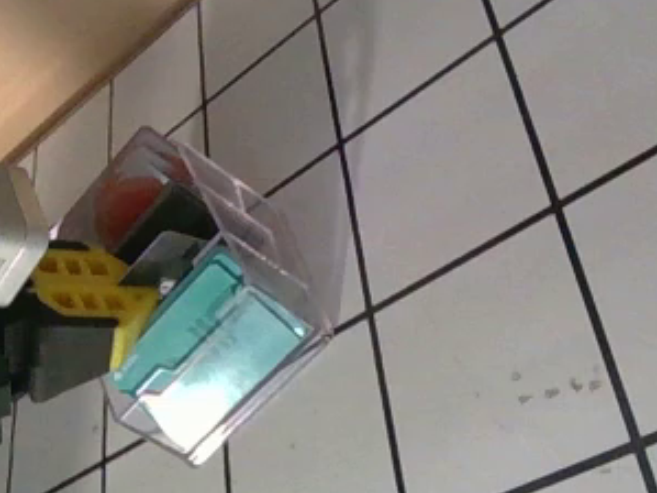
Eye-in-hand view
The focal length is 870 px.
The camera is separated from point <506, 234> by 35.5cm.
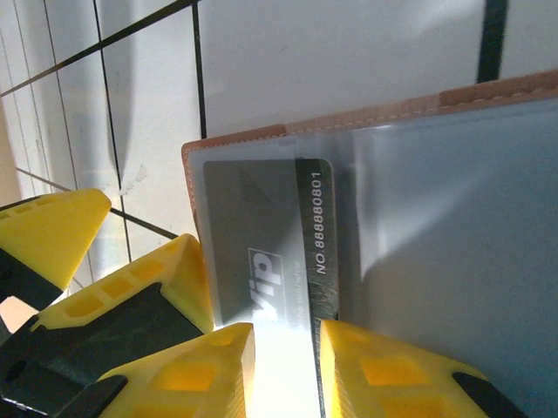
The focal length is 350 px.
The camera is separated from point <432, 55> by 7.1cm.
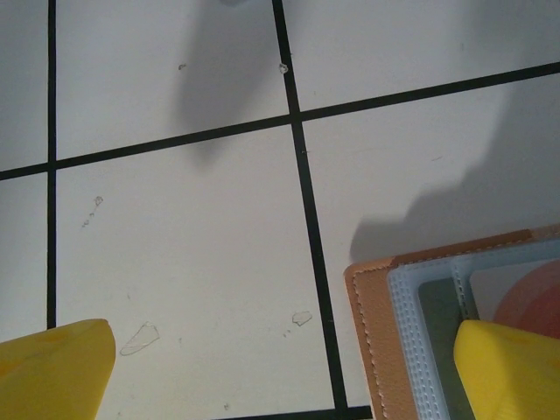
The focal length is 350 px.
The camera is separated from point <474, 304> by 9.6cm.
